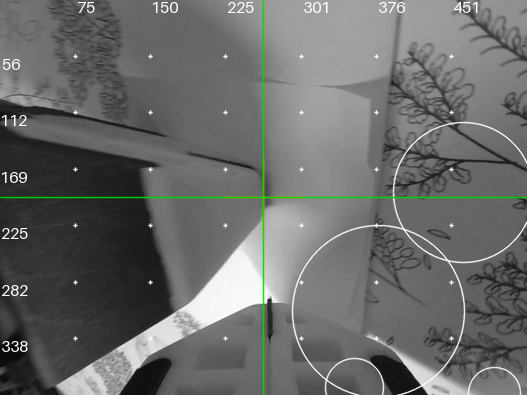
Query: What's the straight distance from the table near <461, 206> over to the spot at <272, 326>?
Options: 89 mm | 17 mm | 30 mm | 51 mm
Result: 51 mm
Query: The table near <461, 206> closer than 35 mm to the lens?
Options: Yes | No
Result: No
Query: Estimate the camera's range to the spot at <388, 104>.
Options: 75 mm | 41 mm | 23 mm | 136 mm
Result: 75 mm
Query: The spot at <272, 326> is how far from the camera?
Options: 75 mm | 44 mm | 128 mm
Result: 75 mm
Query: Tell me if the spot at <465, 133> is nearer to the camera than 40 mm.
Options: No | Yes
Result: No
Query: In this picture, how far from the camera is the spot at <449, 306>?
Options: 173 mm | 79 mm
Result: 79 mm
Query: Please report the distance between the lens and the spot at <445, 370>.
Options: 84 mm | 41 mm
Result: 84 mm
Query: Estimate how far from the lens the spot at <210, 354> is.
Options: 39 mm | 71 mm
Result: 71 mm
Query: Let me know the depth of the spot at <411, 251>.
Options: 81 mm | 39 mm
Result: 81 mm
